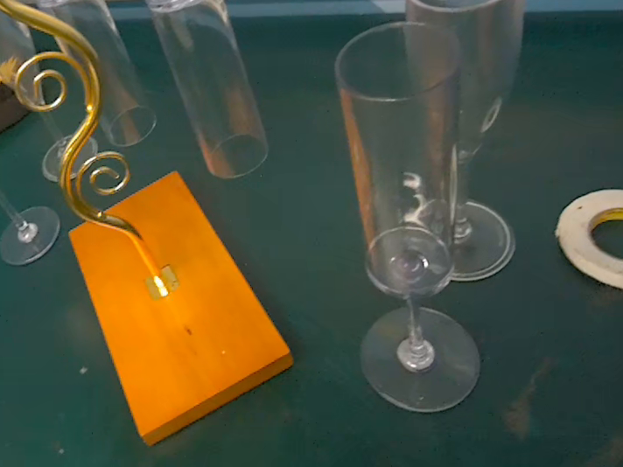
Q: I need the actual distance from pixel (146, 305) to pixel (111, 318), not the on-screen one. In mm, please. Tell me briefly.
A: As the crow flies, pixel (146, 305) to pixel (111, 318) is 31 millimeters.
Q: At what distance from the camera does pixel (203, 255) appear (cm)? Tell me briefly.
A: In camera coordinates, pixel (203, 255) has a depth of 48.8 centimeters.
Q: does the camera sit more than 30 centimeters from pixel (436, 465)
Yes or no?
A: Yes.
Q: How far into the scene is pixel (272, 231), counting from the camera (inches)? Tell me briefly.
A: The range from the camera to pixel (272, 231) is 20.6 inches.
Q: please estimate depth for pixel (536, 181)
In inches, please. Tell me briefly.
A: From the viewpoint of this photo, pixel (536, 181) is 20.3 inches away.
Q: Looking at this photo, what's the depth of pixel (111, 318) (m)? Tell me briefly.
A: In camera coordinates, pixel (111, 318) has a depth of 0.466 meters.
